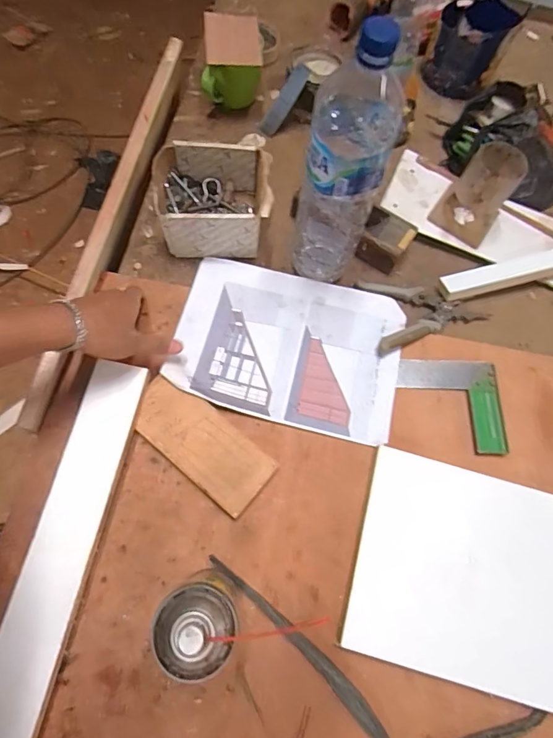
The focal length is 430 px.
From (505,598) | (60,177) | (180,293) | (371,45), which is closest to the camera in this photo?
(371,45)

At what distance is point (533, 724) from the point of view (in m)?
0.44

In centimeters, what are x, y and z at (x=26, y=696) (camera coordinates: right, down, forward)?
(-23.2, 30.4, 40.2)

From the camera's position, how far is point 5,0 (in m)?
1.75

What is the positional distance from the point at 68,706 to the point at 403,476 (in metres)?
0.42

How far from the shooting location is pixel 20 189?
151.2 cm

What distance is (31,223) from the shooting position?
1514 millimetres

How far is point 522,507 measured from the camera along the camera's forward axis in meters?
0.51

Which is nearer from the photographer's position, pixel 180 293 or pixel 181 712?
pixel 181 712

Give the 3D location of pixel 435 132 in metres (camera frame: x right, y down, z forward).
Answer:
(0.274, -0.408, 0.746)

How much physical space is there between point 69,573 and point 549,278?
739mm

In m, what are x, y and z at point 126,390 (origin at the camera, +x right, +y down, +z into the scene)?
(-0.176, 0.025, 0.508)

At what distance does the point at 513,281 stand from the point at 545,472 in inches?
10.37

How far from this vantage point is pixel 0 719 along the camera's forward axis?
399mm

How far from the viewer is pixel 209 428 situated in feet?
1.69

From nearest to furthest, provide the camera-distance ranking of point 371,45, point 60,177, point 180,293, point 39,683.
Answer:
point 371,45 < point 39,683 < point 180,293 < point 60,177

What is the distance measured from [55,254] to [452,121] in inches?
51.01

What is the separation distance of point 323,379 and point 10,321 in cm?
35.4

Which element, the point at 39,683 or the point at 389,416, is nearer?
the point at 39,683

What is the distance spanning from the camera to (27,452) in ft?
4.27

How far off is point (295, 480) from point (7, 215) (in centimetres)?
151.7

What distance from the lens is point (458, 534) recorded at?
50.4cm

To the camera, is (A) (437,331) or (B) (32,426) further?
(A) (437,331)
